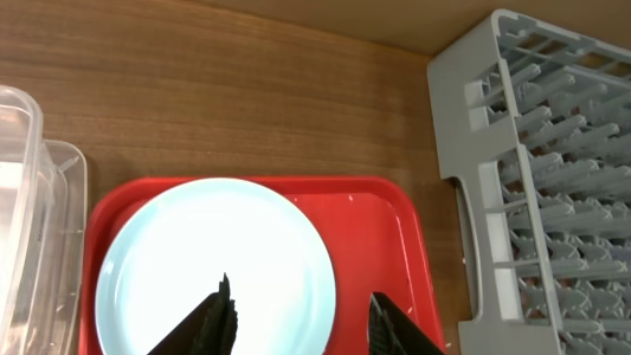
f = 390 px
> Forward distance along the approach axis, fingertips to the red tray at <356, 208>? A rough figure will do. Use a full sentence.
In the pointing direction, the distance still to close between the jaws and the red tray at <356, 208> is 26 cm.
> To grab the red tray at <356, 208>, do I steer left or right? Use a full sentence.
Horizontally, the red tray at <356, 208> is offset from the gripper to the right.
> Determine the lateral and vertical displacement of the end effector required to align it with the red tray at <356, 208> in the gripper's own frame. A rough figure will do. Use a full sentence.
To line the gripper up with the red tray at <356, 208> in its own frame, it should move 6 cm right and 13 cm down.
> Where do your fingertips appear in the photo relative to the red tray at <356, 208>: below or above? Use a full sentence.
The fingertips appear below the red tray at <356, 208> in the photo.
